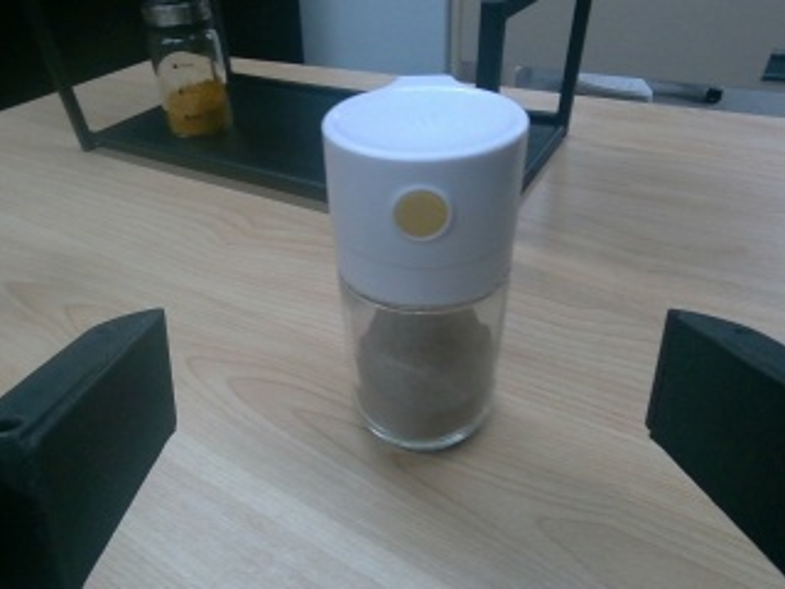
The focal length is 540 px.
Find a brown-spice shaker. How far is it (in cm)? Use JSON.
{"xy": [425, 261], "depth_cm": 16.4}
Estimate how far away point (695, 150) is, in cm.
46.0
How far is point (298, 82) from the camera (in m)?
0.695
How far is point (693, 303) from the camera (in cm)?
30.2
